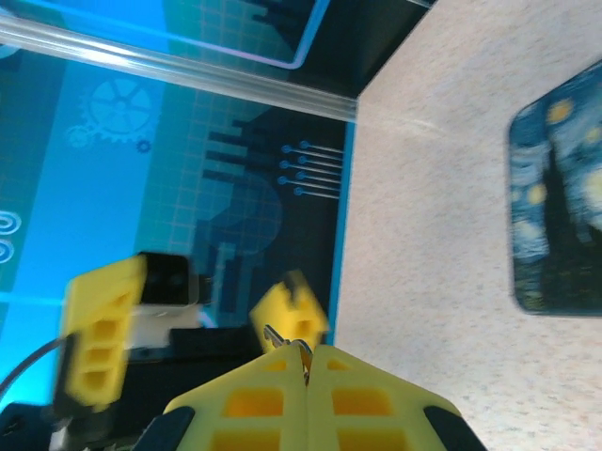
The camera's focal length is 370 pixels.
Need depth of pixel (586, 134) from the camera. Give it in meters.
0.187 m
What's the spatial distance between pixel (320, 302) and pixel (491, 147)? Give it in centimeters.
51.5 cm
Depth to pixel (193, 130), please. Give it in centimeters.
78.1 cm
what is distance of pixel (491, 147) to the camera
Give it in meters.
0.364 m
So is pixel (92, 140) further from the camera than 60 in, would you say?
no
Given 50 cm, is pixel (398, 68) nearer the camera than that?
no
